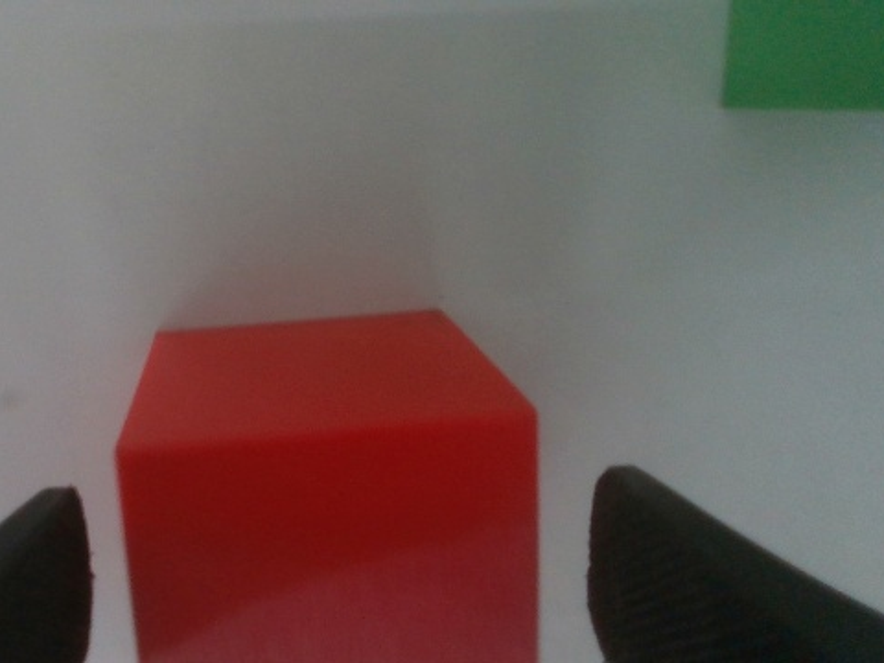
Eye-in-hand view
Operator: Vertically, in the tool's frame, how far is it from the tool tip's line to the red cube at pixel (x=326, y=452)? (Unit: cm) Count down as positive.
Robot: -1.9
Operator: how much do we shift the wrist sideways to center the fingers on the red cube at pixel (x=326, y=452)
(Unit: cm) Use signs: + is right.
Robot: -0.4
